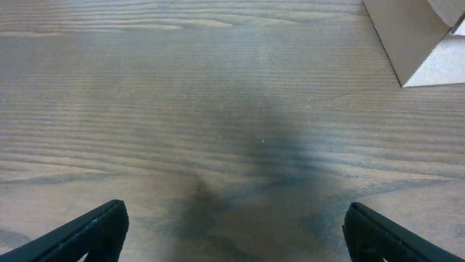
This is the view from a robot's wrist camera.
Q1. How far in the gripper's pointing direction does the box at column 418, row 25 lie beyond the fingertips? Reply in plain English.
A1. The box at column 418, row 25 lies ahead of the gripper tips, along the gripper axis, by 15.0 cm.

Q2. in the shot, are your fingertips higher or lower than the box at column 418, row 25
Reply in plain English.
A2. In the shot, the fingertips appear lower than the box at column 418, row 25.

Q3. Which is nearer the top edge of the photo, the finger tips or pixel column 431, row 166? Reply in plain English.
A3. Pixel column 431, row 166 is nearer the top of the photo than the finger tips.

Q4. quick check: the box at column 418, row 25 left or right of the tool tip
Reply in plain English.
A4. To center on the box at column 418, row 25, the arm must translate right.

